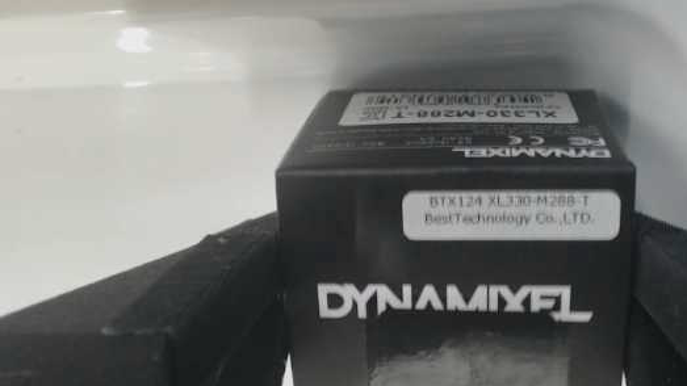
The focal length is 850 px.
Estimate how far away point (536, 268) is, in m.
0.133
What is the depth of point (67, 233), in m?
0.198
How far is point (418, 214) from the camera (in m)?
0.131
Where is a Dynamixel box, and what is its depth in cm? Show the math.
Pixel: (456, 246)
Edges: (281, 250), (631, 256)
Size in the image = √((631 - 281)² + (256 - 250)²) = 350 px
Actual size ≈ 5.4 cm
Depth = focal length × actual size / size in the image = 850 × 5.4 / 350 = 13.1 cm
